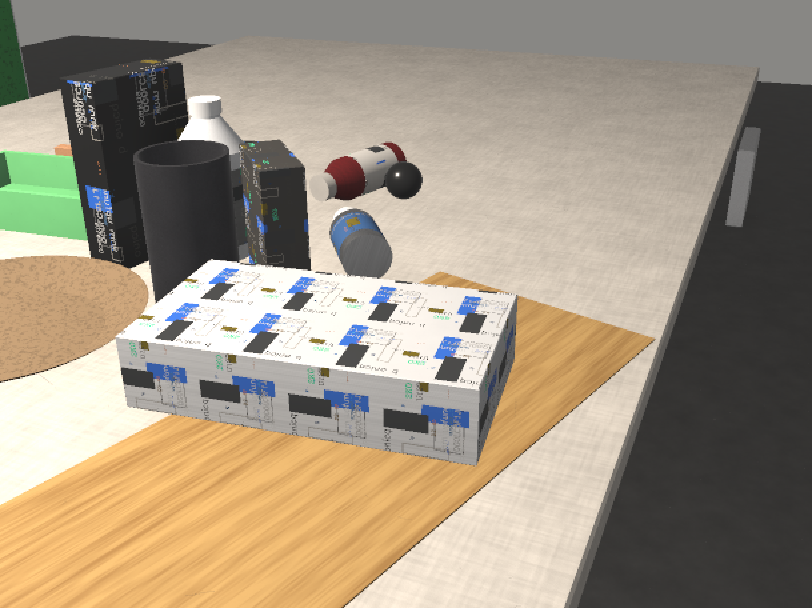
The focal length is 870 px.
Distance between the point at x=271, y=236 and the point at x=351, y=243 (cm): 8.0
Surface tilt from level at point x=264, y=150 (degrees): 0
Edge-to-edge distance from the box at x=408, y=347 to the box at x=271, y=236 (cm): 4.3
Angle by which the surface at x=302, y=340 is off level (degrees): 0
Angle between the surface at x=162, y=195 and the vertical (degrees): 0
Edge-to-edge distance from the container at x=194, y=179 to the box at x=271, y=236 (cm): 1.8
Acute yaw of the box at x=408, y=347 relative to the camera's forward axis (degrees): 74
